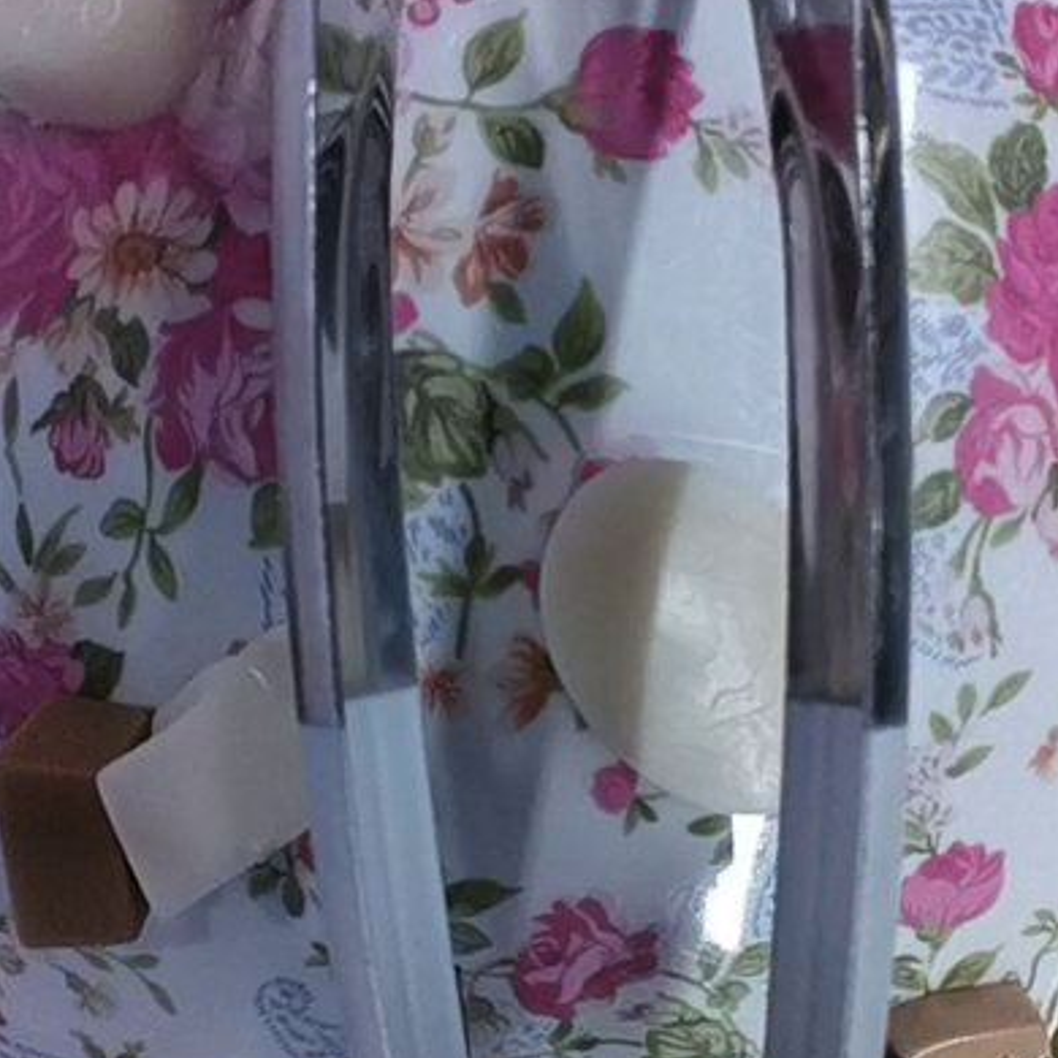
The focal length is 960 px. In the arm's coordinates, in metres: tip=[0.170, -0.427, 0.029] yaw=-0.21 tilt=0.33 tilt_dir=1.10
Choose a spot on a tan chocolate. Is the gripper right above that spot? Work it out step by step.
Tan chocolate: at (975, 1045)
Where the gripper would land: (605, 921)
Offset right in the image ≈ 0.050 m
Offset up in the image ≈ -0.023 m
Image right, in the arm's axes = (cos(yaw), sin(yaw)) = (cos(-0.21), sin(-0.21)) = (0.978, -0.208)
Image up, in the arm's axes = (-sin(yaw), cos(yaw)) = (0.208, 0.978)
Move = offset right × image right + offset up × image up = 0.050 × (0.978, -0.208) + (-0.023) × (0.208, 0.978) = (0.044, -0.033) m
Goal = tip + move = (0.170, -0.427) + (0.044, -0.033) = (0.214, -0.460) m
Length of the move = √(0.044² + (-0.033)²) = 0.055 m
Lined up (within 0.02 m)? 0.055 ≥ 0.02, so no
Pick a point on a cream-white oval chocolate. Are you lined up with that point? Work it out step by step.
Cream-white oval chocolate: at (663, 581)
Where the gripper would land: (605, 921)
Offset right in the image ≈ 0.005 m
Offset up in the image ≈ 0.046 m
Image right, in the arm's axes = (cos(yaw), sin(yaw)) = (cos(-0.21), sin(-0.21)) = (0.978, -0.208)
Image up, in the arm's axes = (-sin(yaw), cos(yaw)) = (0.208, 0.978)
Move = offset right × image right + offset up × image up = 0.005 × (0.978, -0.208) + 0.046 × (0.208, 0.978) = (0.014, 0.044) m
Goal = tip + move = (0.170, -0.427) + (0.014, 0.044) = (0.184, -0.383) m
Length of the move = √(0.014² + 0.044²) = 0.046 m
Lined up (within 0.02 m)? 0.046 ≥ 0.02, so no
